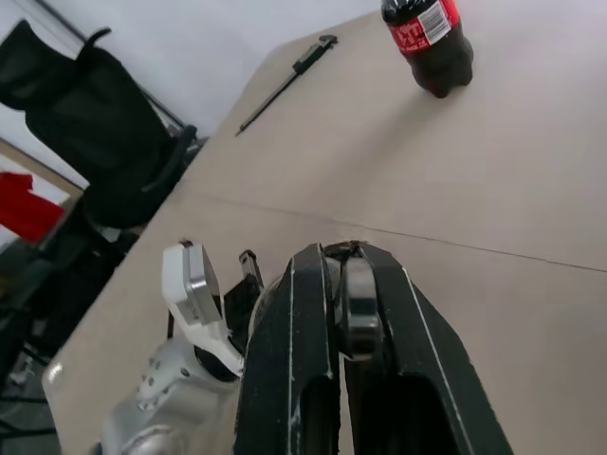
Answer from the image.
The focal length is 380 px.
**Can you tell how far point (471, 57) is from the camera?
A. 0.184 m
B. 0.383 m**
B

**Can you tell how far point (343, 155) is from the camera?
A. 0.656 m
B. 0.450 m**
B

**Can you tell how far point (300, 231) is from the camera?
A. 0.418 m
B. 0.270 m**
A

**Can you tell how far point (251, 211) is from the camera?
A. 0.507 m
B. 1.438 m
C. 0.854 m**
A

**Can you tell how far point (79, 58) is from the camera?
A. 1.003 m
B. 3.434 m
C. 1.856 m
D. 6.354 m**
A

